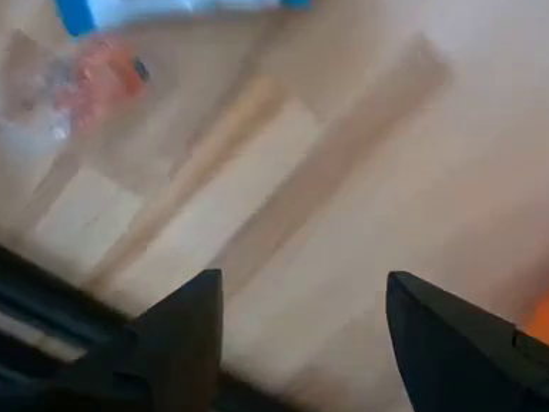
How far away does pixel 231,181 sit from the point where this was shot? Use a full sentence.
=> From the lens, pixel 231,181 is about 0.217 m away.
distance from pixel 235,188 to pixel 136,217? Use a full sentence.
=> As the crow flies, pixel 235,188 to pixel 136,217 is 0.051 m.
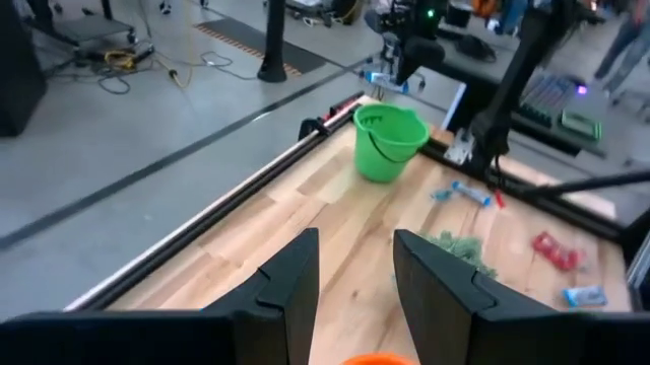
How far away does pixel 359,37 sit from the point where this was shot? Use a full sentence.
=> From the lens, pixel 359,37 is about 4.187 m away.
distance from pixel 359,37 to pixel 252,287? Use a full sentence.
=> As the crow flies, pixel 359,37 to pixel 252,287 is 4.566 m.
